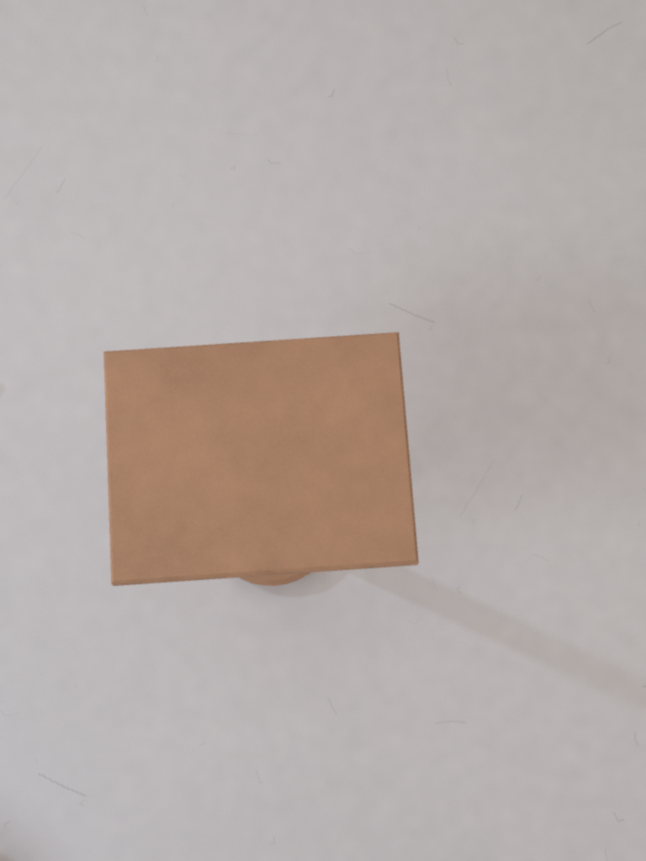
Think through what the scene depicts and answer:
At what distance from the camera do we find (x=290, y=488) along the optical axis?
1.675 feet

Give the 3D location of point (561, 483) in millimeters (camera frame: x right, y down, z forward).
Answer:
(115, 25, 661)

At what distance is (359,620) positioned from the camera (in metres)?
0.646

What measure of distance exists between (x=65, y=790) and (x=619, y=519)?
0.290 metres

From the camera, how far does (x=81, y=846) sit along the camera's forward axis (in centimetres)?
62.1

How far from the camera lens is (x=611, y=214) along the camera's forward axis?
2.278 ft

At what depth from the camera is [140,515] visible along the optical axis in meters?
0.508

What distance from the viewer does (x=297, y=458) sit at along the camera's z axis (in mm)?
513

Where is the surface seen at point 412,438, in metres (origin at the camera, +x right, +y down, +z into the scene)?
(0.044, 0.004, 0.666)

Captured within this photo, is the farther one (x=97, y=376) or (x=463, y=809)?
(x=97, y=376)

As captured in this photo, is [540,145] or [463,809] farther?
[540,145]

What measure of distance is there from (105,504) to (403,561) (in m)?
0.205

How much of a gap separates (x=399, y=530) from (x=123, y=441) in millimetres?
109

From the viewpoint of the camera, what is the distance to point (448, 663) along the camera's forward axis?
64.1 cm

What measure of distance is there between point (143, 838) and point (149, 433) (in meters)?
0.214

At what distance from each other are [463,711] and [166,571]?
0.648ft

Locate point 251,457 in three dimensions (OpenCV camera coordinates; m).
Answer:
(-0.027, 0.010, 0.513)

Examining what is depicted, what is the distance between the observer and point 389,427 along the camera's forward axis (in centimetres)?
51.6

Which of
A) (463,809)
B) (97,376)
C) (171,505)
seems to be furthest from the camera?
(97,376)

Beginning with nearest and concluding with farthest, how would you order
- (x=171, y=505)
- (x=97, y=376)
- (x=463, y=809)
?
(x=171, y=505) < (x=463, y=809) < (x=97, y=376)

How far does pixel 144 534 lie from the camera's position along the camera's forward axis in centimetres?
50.6

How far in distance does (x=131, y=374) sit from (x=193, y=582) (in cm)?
16.0
